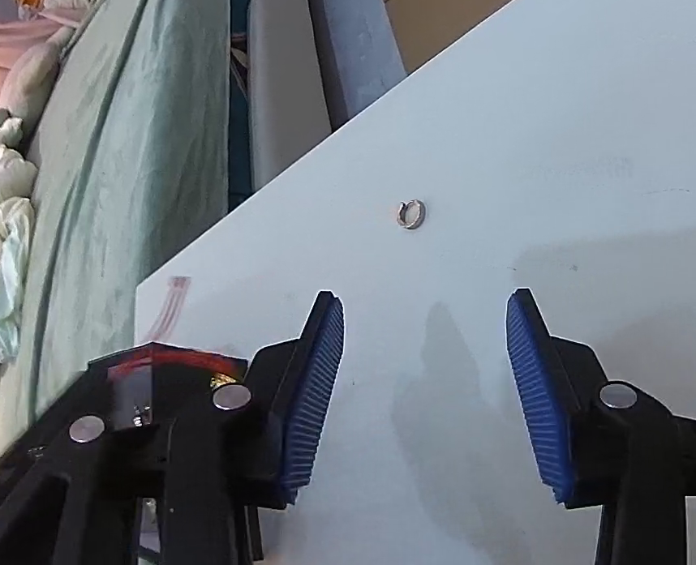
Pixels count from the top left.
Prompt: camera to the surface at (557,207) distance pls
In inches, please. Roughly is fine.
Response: Approx. 6 in

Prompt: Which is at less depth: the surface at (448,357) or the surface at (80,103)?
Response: The surface at (448,357)

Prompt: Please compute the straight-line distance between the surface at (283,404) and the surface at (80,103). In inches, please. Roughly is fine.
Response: Approx. 41 in

